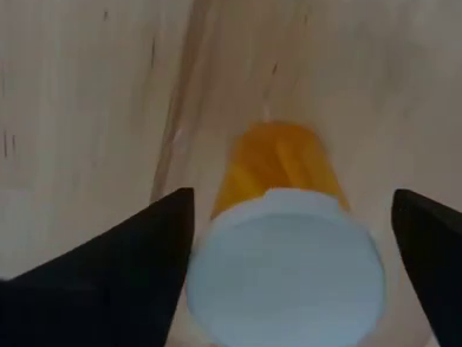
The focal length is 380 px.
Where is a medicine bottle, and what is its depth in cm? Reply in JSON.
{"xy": [284, 258], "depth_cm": 8.1}
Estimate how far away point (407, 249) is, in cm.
9.8
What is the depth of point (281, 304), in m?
0.085
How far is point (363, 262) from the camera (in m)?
0.081
